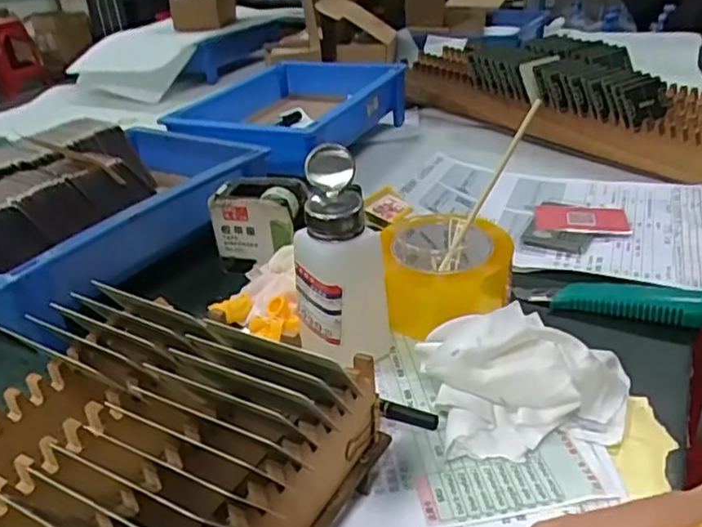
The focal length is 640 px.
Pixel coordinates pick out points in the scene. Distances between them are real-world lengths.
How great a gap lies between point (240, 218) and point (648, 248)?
0.366 meters

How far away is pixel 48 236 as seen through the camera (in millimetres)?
520

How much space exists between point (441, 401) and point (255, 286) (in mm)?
223

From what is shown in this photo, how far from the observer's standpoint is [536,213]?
0.653 m

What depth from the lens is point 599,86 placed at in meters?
0.693

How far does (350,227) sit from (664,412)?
23.9 cm

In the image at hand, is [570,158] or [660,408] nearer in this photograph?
[660,408]

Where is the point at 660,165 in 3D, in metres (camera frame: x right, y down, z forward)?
(0.333, -0.105, 0.687)

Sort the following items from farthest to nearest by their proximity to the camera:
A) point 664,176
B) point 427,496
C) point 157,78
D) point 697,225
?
point 157,78 > point 664,176 > point 697,225 > point 427,496

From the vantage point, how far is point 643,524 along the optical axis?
15.5 cm

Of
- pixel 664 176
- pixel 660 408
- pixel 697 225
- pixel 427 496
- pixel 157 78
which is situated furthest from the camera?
pixel 157 78

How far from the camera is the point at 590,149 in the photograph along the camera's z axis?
29.19 inches

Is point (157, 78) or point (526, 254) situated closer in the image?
point (526, 254)

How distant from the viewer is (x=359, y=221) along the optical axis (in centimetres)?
42.5

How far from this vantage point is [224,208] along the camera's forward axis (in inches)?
22.21

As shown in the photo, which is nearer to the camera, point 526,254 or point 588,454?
point 588,454

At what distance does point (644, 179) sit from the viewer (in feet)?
2.275

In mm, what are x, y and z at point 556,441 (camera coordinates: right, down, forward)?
(127, 110, 395)

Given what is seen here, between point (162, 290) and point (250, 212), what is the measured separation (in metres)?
0.103

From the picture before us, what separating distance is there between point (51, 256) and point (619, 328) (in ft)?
1.408

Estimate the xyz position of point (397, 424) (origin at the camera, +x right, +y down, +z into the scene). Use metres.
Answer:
(0.031, 0.105, 0.418)

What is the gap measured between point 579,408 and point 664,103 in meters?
0.488

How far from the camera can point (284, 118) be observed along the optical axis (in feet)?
2.720
